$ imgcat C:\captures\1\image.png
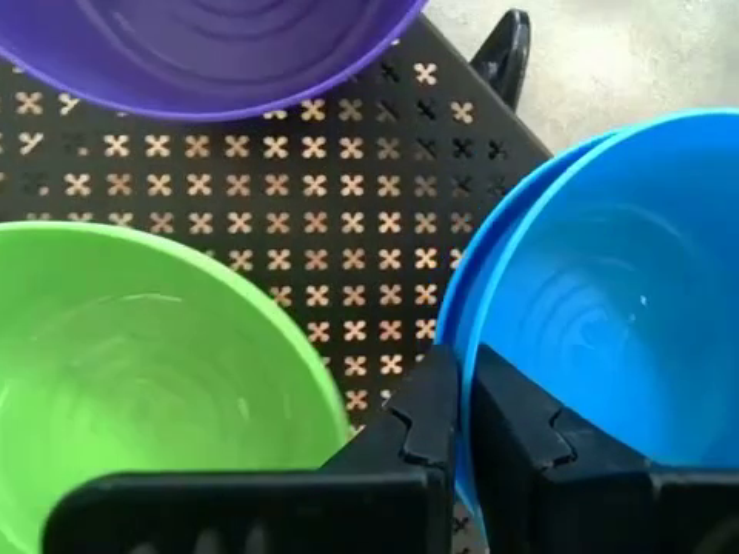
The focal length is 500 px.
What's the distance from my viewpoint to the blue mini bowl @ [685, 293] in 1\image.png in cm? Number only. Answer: 14.0
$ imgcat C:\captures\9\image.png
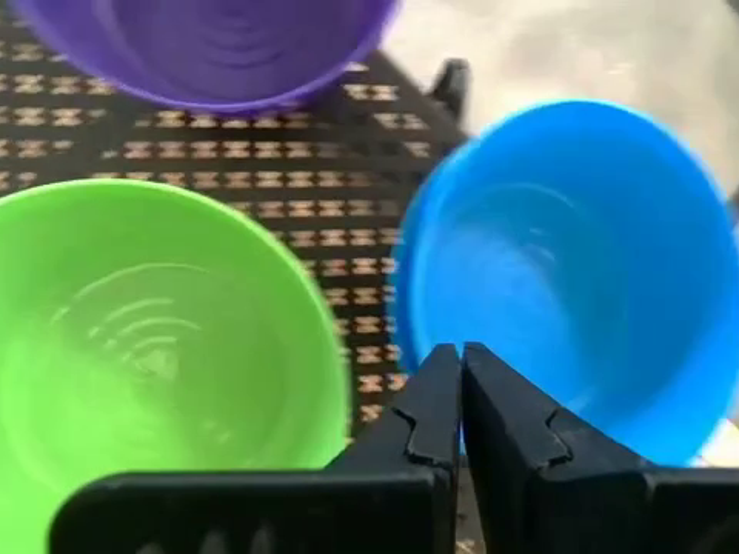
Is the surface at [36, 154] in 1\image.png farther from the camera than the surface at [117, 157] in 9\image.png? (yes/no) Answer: No
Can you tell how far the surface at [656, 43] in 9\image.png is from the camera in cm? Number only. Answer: 120.8
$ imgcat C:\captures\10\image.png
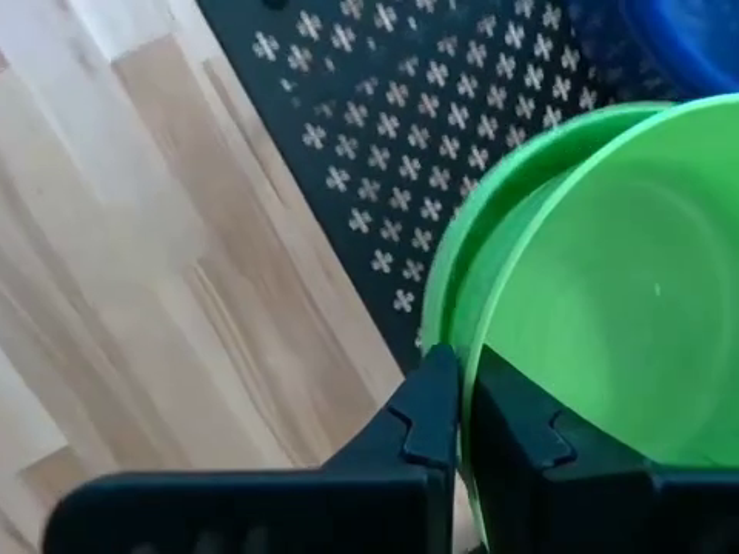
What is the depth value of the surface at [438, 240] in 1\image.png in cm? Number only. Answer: 15.4
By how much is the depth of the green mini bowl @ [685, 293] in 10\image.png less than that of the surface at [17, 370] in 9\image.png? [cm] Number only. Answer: 2.7
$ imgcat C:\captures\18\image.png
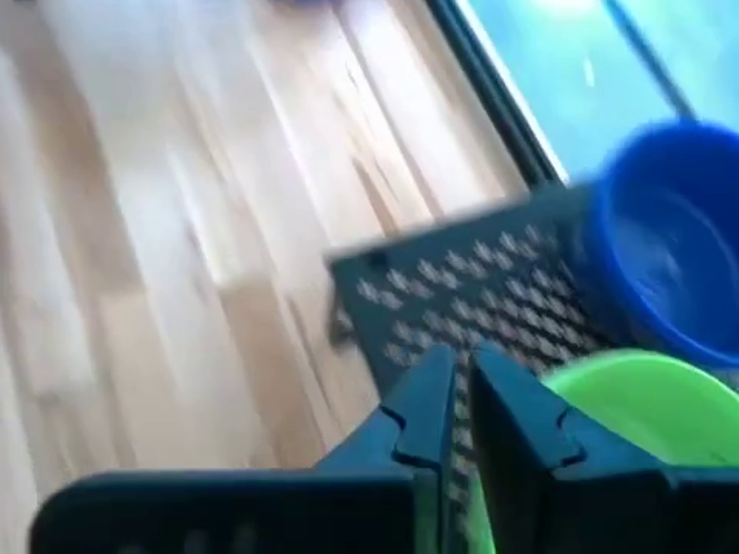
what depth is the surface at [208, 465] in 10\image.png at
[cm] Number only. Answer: 31.0
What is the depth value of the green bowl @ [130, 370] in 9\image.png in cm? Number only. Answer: 17.5
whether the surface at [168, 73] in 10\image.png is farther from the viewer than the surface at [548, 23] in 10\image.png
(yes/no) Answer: Yes
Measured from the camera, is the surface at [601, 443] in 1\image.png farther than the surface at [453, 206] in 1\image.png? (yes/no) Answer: No
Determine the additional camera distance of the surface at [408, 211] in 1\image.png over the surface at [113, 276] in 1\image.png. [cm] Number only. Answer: 2.2
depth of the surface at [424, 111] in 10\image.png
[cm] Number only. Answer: 17.0
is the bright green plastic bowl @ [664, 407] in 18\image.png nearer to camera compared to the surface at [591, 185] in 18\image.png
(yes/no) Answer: Yes
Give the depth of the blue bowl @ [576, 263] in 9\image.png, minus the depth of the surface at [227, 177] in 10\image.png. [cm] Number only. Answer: -11.0
